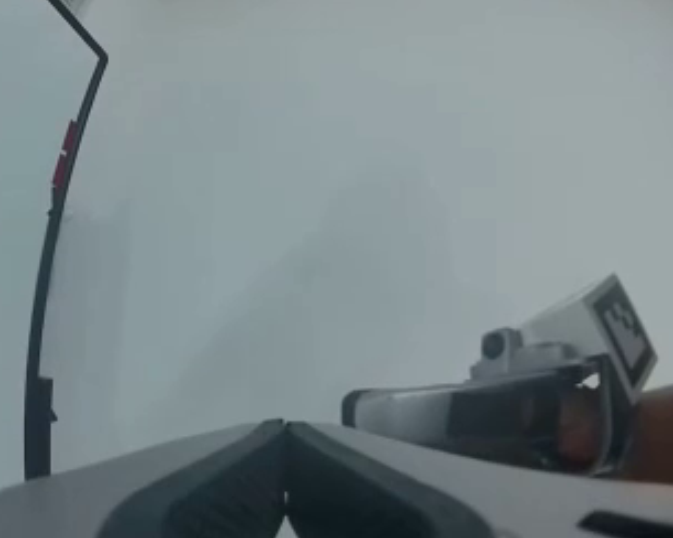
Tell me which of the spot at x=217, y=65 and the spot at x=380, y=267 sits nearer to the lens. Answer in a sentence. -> Weighing the spot at x=217, y=65 against the spot at x=380, y=267 for camera distance, the nearer is the spot at x=380, y=267.
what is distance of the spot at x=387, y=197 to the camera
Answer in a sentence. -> The spot at x=387, y=197 lies at roughly 77.8 cm from the camera.
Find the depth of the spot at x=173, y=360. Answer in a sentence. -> Looking through the camera, the spot at x=173, y=360 is about 72.2 cm away.
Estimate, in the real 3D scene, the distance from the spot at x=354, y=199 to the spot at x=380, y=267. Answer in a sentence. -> distance from the spot at x=354, y=199 to the spot at x=380, y=267 is roughly 17.7 cm
